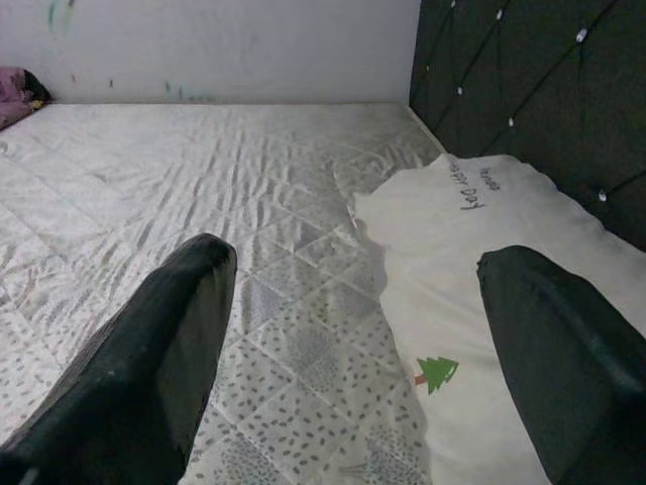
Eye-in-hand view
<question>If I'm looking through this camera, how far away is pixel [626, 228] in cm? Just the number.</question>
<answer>54.9</answer>
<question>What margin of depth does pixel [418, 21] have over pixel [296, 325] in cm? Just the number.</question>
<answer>71.2</answer>
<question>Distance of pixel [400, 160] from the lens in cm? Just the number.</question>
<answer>108.3</answer>
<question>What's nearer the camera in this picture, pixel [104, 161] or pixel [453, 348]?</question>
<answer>pixel [453, 348]</answer>
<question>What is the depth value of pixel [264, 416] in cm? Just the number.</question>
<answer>48.3</answer>
